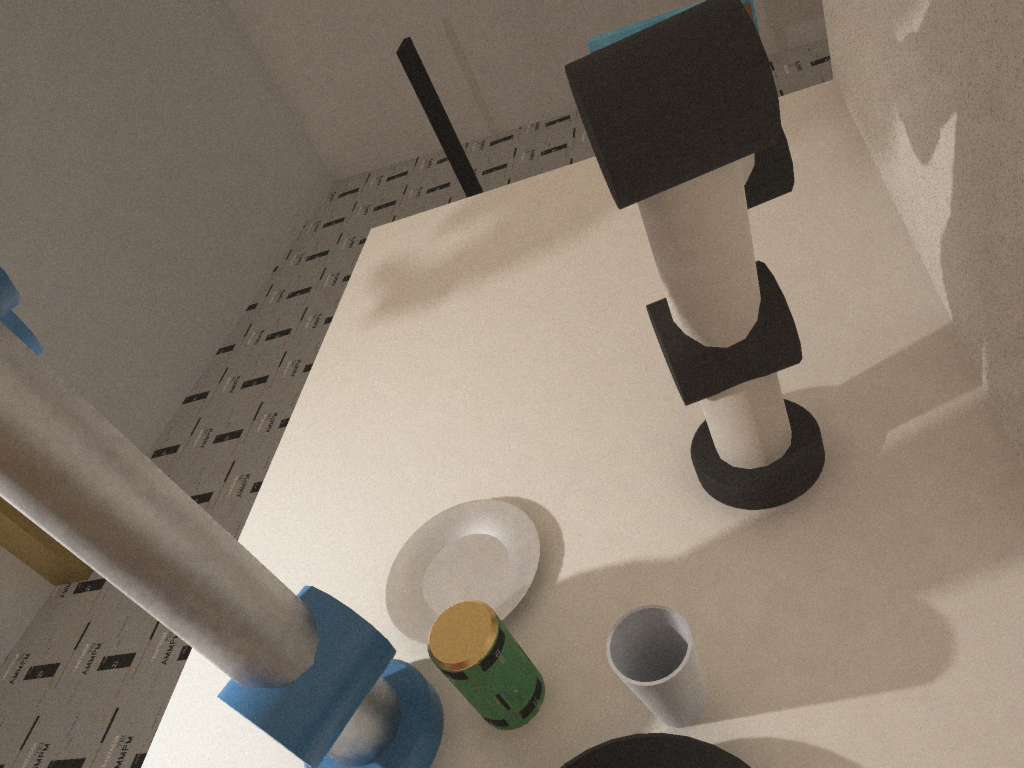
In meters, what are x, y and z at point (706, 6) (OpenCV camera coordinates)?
(0.119, -0.230, 0.483)

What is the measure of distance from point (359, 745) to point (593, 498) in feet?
1.148

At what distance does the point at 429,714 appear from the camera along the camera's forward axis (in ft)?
2.406

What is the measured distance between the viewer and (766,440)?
763 mm

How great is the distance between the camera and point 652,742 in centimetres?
62.7

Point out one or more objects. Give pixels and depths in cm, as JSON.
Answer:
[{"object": "can", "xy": [486, 664], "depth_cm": 65.8}]

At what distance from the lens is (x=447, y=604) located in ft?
2.802

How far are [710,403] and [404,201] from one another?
3.427 meters

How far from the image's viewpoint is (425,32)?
12.552 feet

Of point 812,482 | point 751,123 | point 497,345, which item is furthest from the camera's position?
point 497,345

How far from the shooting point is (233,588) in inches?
23.58

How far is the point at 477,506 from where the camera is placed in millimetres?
928

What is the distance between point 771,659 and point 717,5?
1.693ft

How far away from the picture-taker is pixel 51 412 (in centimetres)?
51.2

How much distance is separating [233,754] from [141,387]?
266.0 centimetres

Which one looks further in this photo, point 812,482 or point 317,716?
point 812,482

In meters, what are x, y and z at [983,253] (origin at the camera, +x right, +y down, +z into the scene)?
(0.406, -0.112, 0.683)

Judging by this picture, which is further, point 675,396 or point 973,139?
point 675,396
